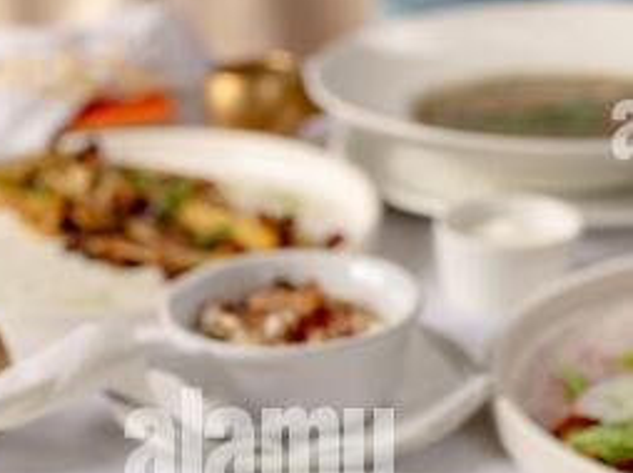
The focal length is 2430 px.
**what depth is the white small bowl located at (297, 362) at
Give it in meters. Digits only.**
1.08

**The gold metal bowl located at (257, 95) nearer to the lens than the small white ramekin?**
no

**please estimate depth for the white plate located at (419, 392)
Give it in meters. Digits only.**
1.12

**In this image, which is closer: the point at (66, 471) or the point at (140, 155)?**
point at (66, 471)

